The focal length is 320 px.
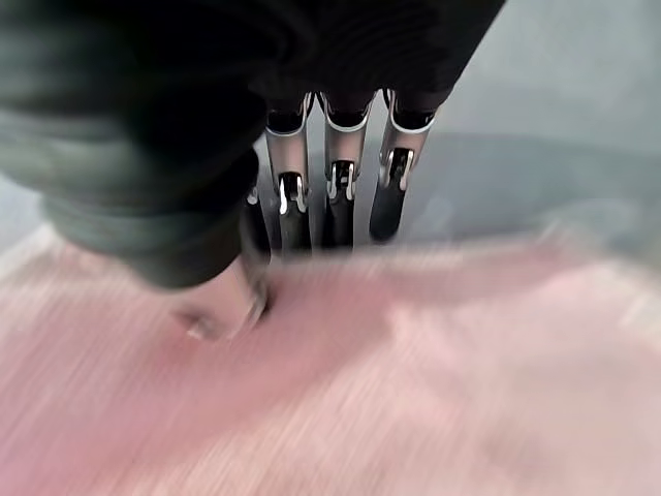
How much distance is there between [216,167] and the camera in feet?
0.191

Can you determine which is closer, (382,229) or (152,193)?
(152,193)

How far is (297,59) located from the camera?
62 mm

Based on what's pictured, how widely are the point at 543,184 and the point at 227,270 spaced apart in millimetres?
176

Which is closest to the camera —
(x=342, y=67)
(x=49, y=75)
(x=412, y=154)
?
(x=49, y=75)

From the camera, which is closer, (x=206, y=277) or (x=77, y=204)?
(x=77, y=204)

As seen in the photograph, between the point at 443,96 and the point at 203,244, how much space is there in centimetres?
8.5

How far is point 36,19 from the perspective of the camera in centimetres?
4.4

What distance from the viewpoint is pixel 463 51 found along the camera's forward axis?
0.078 metres

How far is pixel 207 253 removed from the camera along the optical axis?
0.233 feet

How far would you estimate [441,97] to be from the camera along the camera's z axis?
10.0cm

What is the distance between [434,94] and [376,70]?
3.2 centimetres

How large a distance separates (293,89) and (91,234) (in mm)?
52

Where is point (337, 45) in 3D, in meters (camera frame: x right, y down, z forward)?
(0.004, -0.041, 0.062)

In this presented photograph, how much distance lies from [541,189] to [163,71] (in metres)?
0.191

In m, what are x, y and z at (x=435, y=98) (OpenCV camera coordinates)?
(0.037, -0.050, 0.099)

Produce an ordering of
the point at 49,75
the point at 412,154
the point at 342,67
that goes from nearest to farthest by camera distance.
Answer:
the point at 49,75
the point at 342,67
the point at 412,154

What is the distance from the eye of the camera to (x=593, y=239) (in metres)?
0.153

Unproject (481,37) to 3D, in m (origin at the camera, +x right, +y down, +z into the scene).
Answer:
(0.041, -0.055, 0.080)

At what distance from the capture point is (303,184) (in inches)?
4.74

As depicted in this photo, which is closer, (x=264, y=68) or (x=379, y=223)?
(x=264, y=68)

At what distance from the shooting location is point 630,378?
127mm

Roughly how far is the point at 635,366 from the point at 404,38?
0.489ft
